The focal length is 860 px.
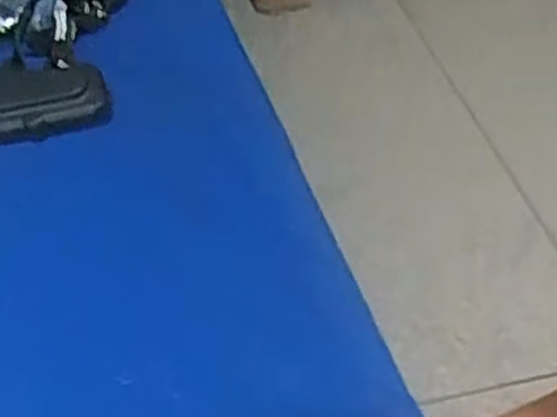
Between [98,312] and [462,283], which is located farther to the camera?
[462,283]

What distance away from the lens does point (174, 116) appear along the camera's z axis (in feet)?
2.09

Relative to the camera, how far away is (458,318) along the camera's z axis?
1453 mm

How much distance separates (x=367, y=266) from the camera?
148.9 cm

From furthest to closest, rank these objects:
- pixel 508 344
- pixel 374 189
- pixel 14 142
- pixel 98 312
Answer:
pixel 374 189 → pixel 508 344 → pixel 14 142 → pixel 98 312

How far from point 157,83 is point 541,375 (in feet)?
3.18

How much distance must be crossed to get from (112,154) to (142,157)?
0.87 inches

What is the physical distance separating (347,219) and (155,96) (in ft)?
3.15

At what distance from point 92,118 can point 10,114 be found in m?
0.06

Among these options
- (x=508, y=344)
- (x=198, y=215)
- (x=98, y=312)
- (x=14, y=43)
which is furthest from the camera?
(x=508, y=344)

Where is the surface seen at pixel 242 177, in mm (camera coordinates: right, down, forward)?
(-25, -21, 589)

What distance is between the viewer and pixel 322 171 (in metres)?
1.84

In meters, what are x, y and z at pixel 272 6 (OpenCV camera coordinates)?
(-0.016, -0.540, 2.349)

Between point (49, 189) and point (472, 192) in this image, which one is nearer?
point (49, 189)

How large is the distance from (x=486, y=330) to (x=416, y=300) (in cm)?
12.4

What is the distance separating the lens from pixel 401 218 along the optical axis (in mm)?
1606

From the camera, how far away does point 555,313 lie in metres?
1.49

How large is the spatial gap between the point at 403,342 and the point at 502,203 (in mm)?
491

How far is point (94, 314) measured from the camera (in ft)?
1.67

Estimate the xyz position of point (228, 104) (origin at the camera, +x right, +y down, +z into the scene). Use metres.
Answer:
(-0.037, -0.077, 0.646)

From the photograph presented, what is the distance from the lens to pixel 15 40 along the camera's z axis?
703 millimetres

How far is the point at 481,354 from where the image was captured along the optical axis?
141.7 cm

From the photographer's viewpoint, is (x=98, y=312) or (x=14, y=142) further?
(x=14, y=142)
